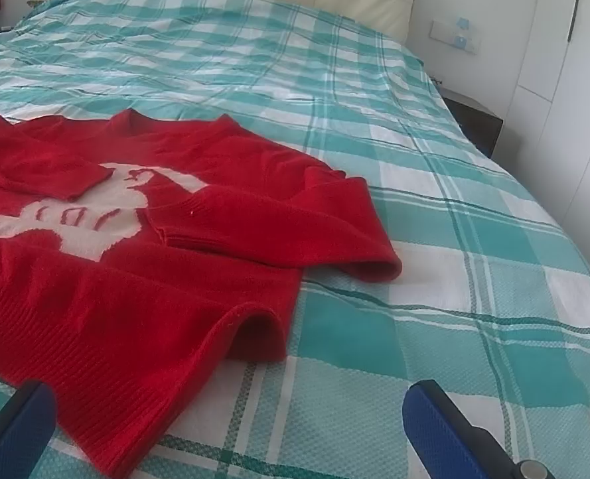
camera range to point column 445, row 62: 69.4in.
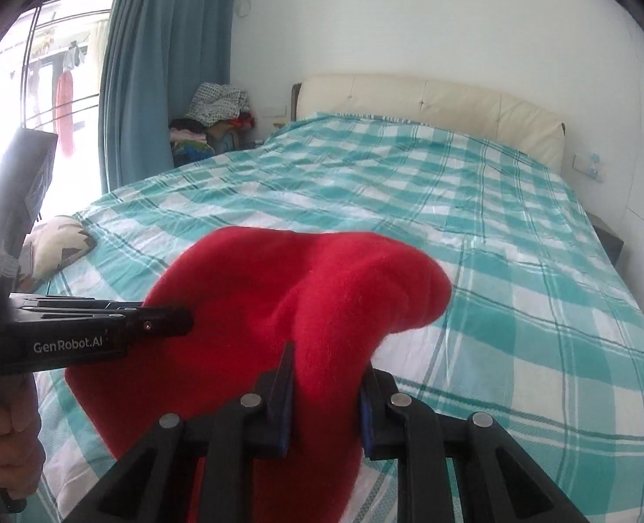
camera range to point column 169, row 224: 21.2in.
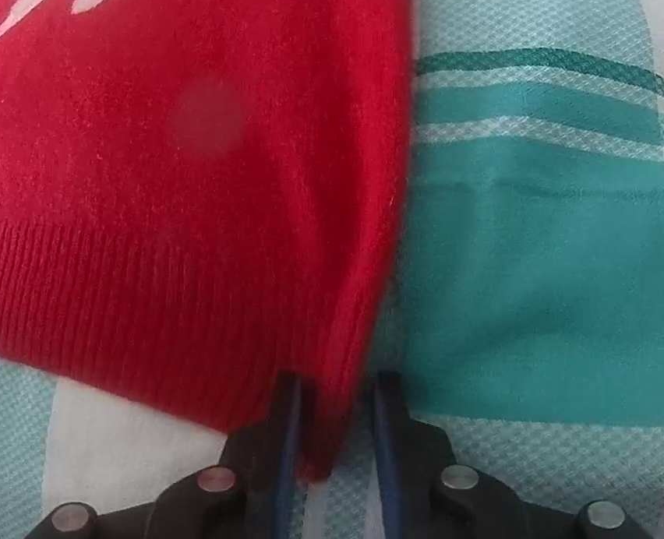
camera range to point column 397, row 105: 4.6in.
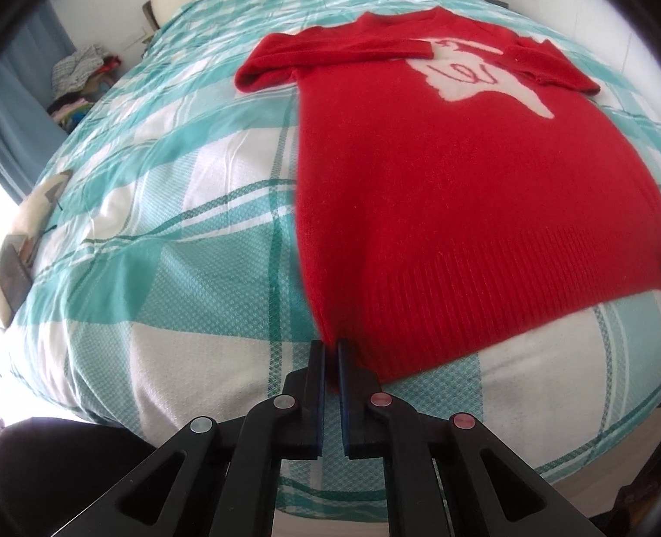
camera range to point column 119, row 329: 4.6in.
